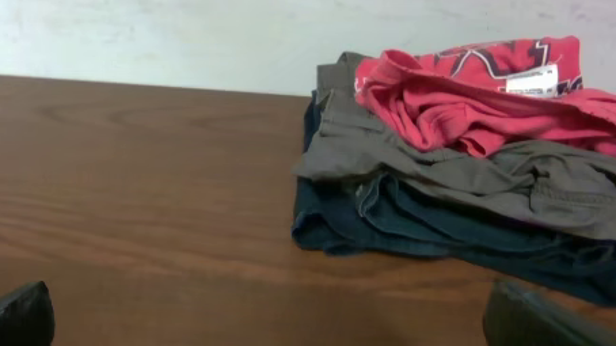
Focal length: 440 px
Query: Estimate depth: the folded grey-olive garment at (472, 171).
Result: 314 mm
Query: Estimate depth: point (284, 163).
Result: 463 mm
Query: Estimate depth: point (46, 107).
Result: 527 mm
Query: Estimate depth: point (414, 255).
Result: 363 mm
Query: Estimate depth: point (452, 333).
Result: 305 mm
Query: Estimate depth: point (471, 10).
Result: 552 mm
